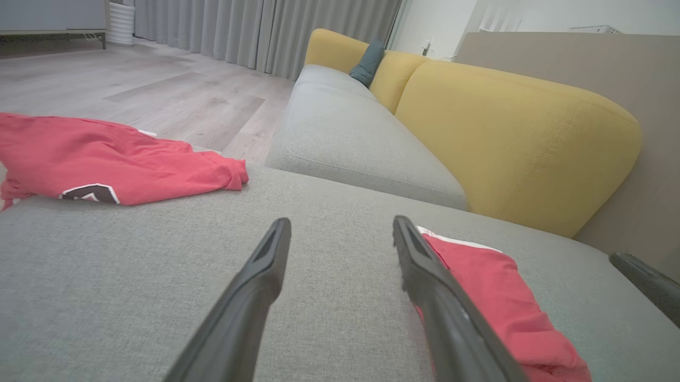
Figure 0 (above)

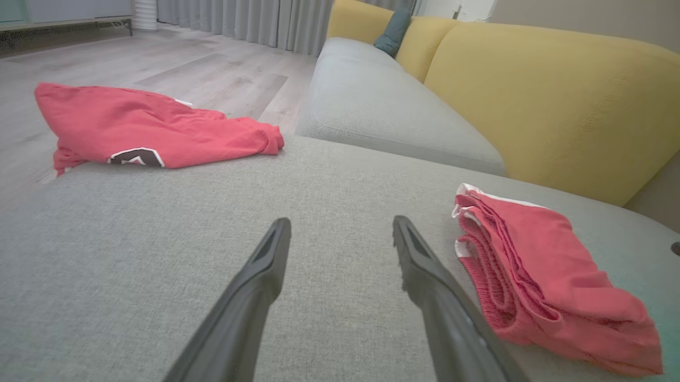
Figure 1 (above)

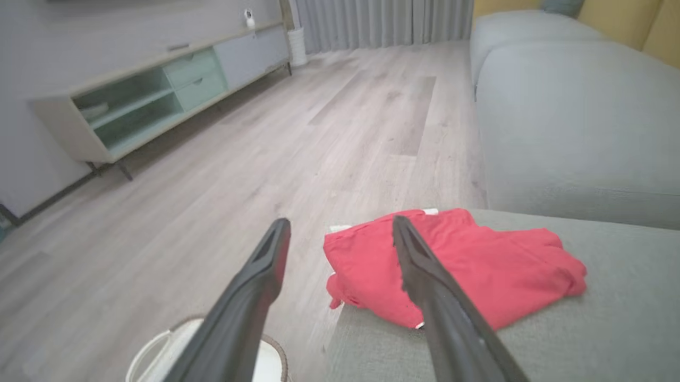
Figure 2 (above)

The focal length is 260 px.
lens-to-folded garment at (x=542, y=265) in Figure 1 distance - 0.21 metres.
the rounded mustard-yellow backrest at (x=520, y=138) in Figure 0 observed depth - 0.66 metres.
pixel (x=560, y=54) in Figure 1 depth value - 0.64 metres.
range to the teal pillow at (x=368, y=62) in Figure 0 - 2.25 metres.
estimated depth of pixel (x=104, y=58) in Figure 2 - 1.49 metres.
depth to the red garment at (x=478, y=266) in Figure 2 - 0.30 metres.
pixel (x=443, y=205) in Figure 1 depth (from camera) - 0.32 metres.
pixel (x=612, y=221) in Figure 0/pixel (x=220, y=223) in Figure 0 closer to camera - Pixel (x=220, y=223) in Figure 0.
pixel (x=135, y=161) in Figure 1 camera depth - 0.27 metres.
